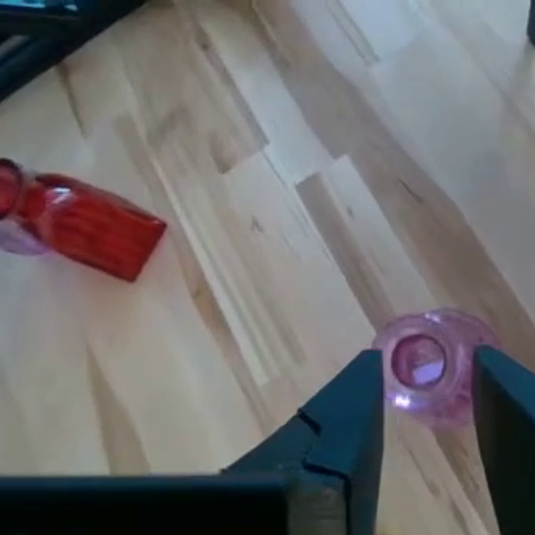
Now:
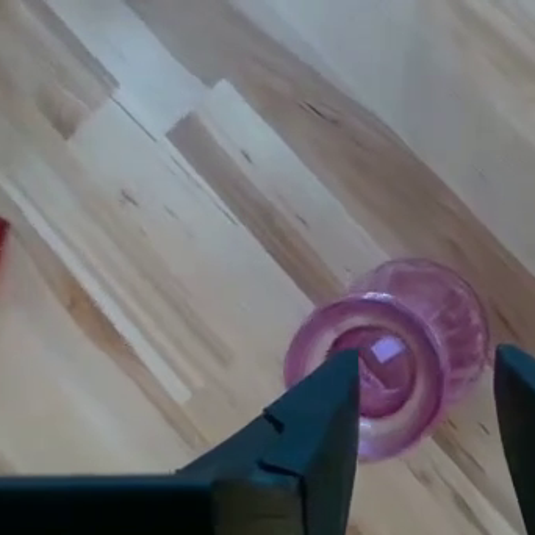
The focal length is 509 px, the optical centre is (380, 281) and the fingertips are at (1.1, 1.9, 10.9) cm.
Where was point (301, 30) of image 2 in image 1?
[412, 133]
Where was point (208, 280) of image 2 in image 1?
[301, 297]
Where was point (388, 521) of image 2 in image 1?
[398, 516]
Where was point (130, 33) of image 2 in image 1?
[285, 109]
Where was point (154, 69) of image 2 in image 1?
[296, 137]
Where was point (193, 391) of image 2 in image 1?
[270, 378]
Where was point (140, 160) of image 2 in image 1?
[271, 199]
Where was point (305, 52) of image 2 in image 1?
[412, 149]
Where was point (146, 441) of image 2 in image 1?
[226, 410]
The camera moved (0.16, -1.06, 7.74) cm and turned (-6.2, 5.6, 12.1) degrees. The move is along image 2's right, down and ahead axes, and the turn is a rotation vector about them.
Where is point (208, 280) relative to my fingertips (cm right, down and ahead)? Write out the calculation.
In image 1: (301, 297)
Lens distortion: small
Without the rotation = (301, 297) rotated by (6.2, -5.6, -12.1) degrees = (249, 264)
Disparity in x = 249 − 208 = 41 px
Pixels from centre = 249 − 380 = -131 px
Depth = (focal length × move right − pixels from centre × move ahead) / disparity = (509 × 0.16 − (-131) × 7.74) / 41 = (81.44 − (-1013.94)) / 41 = 1095.38 / 41 = 26.7 cm
Right of the camera = (x − centre x) × depth / focal length = (208 − 380) × 26.7 / 509 = -9.0 cm
Down from the camera = (y − centre y) × depth / focal length = (280 − 281) × 26.7 / 509 = -0.1 cm
Offset = (right, down, depth) − fingertips = (-9.0, -0.1, 26.7) − (1.1, 1.9, 10.9) = (-10.1, -2.0, 15.8) cm
If I closed now, would that point be between the fingertips? no
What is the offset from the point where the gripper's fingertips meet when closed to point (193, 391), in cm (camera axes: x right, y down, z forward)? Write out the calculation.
In image 1: (270, 378)
Lens distortion: small
Without the rotation = (270, 378) rotated by (6.2, -5.6, -12.1) degrees = (237, 350)
Disparity in x = 237 − 193 = 44 px
Pixels from centre = 237 − 380 = -143 px
Depth = (focal length × move right − pixels from centre × move ahead) / disparity = (509 × 0.16 − (-143) × 7.74) / 44 = (81.44 − (-1106.82)) / 44 = 1188.26 / 44 = 27.0 cm
Right of the camera = (x − centre x) × depth / focal length = (193 − 380) × 27.0 / 509 = -9.9 cm
Down from the camera = (y − centre y) × depth / focal length = (391 − 281) × 27.0 / 509 = 5.8 cm
Offset = (right, down, depth) − fingertips = (-9.9, 5.8, 27.0) − (1.1, 1.9, 10.9) = (-11.0, 3.9, 16.1) cm
If I closed now, would that point be between the fingertips? no
